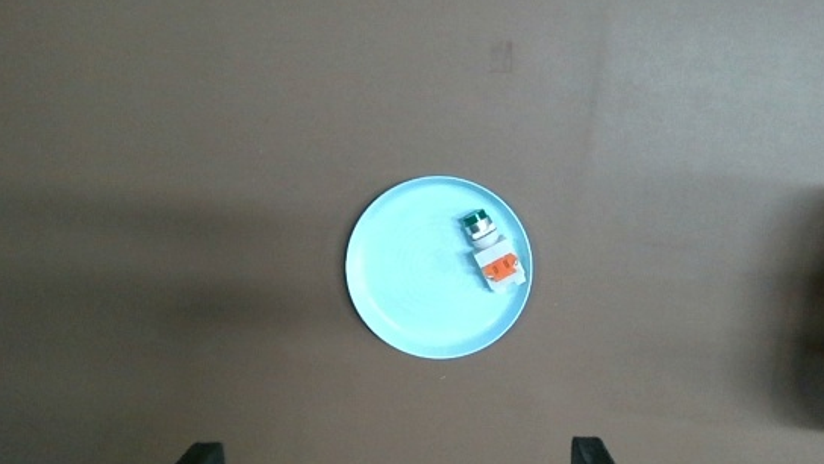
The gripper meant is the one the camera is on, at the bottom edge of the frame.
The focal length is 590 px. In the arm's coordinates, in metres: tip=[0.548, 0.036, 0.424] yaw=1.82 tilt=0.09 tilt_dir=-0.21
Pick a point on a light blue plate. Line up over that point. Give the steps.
Light blue plate: at (421, 293)
Going straight down, the gripper lands at: (445, 221)
Offset right in the picture ≈ -0.025 m
Offset up in the picture ≈ -0.073 m
Picture right, in the arm's axes = (cos(yaw), sin(yaw)) = (cos(1.82), sin(1.82)) = (-0.247, 0.969)
Picture up, in the arm's axes = (-sin(yaw), cos(yaw)) = (-0.969, -0.247)
Move = offset right × picture right + offset up × picture up = -0.025 × (-0.247, 0.969) + (-0.073) × (-0.969, -0.247) = (0.077, -0.006) m
Goal = tip + move = (0.548, 0.036) + (0.077, -0.006) = (0.625, 0.030) m
Length of the move = √(0.077² + (-0.006)²) = 0.077 m
Already lined up (within 0.02 m)? 0.077 ≥ 0.02, so no
